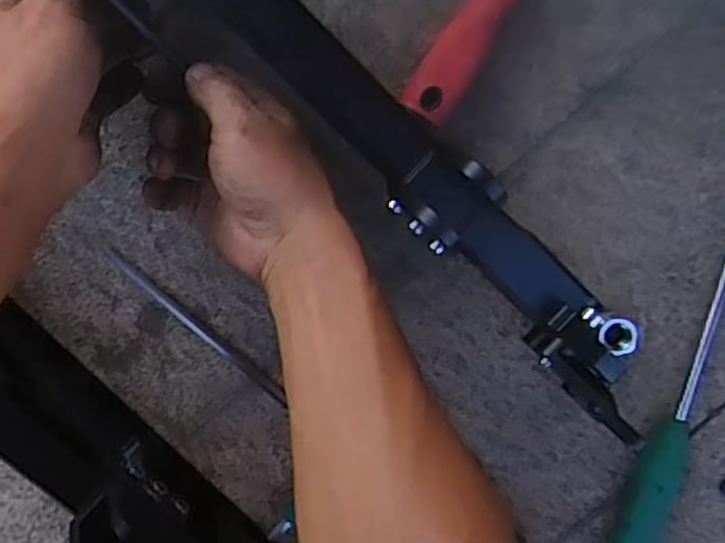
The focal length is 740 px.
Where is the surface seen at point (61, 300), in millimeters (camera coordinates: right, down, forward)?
(-182, 17, 441)

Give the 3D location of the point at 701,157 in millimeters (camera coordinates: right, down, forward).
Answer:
(204, -69, 447)

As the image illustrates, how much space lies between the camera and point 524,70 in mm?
439

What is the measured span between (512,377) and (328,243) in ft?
0.572

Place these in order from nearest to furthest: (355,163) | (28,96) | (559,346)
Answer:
(28,96) < (559,346) < (355,163)

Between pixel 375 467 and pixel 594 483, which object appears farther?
pixel 594 483

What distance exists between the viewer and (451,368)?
456 millimetres

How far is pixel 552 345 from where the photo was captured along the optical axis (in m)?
0.377

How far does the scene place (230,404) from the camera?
45.5 cm

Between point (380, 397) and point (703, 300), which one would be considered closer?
point (380, 397)

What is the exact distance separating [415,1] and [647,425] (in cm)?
29.3

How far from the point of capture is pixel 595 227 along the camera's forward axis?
45.2 centimetres

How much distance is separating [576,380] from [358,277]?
0.125m

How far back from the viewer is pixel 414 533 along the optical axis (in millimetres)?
290

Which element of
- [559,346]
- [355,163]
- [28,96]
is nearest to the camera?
[28,96]

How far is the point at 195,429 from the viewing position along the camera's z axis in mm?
455

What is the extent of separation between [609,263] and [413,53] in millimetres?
174

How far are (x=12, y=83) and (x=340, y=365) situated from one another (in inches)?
7.11

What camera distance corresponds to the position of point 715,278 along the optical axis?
0.456 metres

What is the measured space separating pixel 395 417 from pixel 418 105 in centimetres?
18.6

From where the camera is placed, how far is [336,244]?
0.345 metres

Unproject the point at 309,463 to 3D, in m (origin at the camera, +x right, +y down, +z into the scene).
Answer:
(-0.024, 0.085, 0.328)

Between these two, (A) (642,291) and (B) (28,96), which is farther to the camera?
(A) (642,291)
